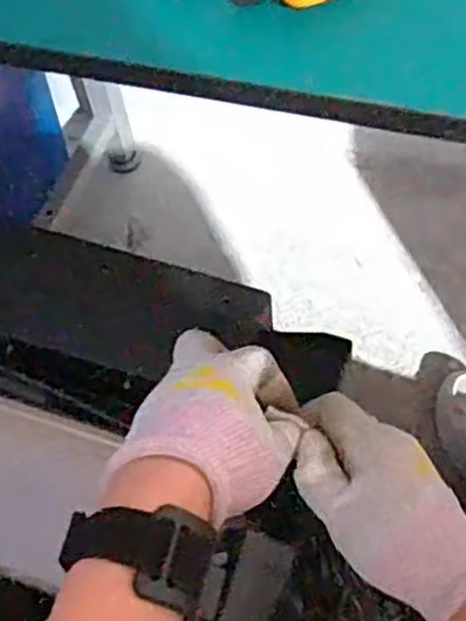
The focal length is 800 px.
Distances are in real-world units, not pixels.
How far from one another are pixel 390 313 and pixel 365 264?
3.90 inches

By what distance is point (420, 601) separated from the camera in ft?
1.294

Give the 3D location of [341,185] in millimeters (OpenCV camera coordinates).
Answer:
(181, -207, 1304)

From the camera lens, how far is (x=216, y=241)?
125.1cm

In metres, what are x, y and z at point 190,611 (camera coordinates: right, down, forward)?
(-0.016, 0.117, 0.318)

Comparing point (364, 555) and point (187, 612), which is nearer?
point (187, 612)

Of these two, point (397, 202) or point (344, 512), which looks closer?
point (344, 512)

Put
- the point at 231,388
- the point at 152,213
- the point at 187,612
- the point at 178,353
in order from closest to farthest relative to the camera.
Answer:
the point at 187,612 → the point at 231,388 → the point at 178,353 → the point at 152,213

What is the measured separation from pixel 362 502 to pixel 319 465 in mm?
29

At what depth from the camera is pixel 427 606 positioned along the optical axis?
0.393 metres

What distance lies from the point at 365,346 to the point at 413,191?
0.308m

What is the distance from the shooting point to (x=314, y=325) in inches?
44.86

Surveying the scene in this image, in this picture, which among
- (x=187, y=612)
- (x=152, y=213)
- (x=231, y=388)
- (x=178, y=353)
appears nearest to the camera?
(x=187, y=612)

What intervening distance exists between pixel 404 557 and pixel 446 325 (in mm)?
779

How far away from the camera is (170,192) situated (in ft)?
4.139

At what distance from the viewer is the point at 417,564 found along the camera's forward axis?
1.305 ft

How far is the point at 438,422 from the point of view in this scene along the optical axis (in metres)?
0.989

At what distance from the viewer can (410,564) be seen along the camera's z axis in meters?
0.399

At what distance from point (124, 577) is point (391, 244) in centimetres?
98.6

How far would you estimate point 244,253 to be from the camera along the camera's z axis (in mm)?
1264

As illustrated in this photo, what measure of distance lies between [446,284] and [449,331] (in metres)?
0.074

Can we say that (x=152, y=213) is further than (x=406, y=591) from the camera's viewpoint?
Yes

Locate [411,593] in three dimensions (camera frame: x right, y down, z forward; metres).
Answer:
(0.089, 0.140, 0.397)
